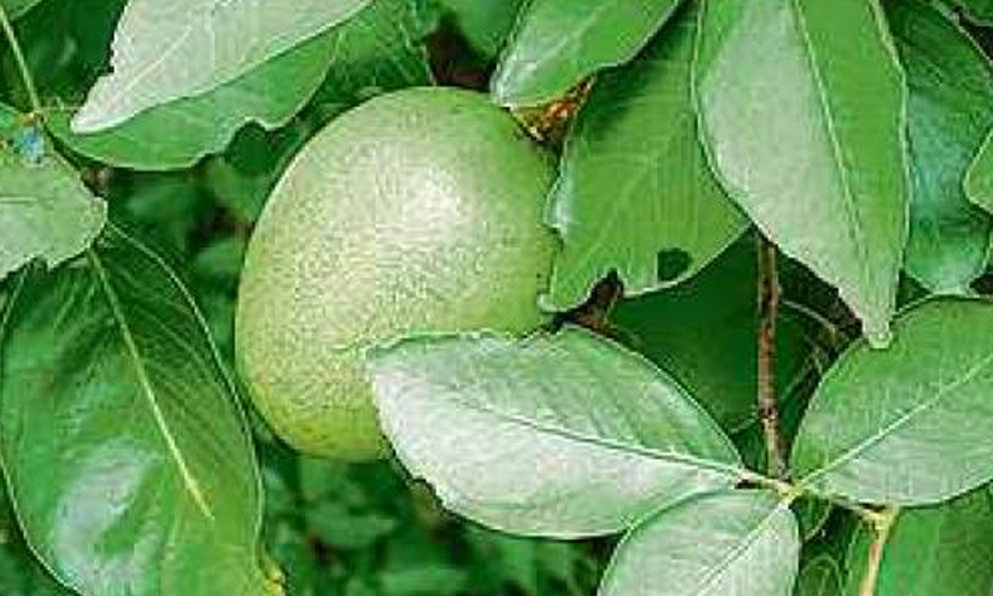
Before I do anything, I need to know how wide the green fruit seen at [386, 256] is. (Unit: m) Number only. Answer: 0.077
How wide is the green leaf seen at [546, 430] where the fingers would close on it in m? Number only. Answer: 0.038
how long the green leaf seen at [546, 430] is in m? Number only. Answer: 0.068
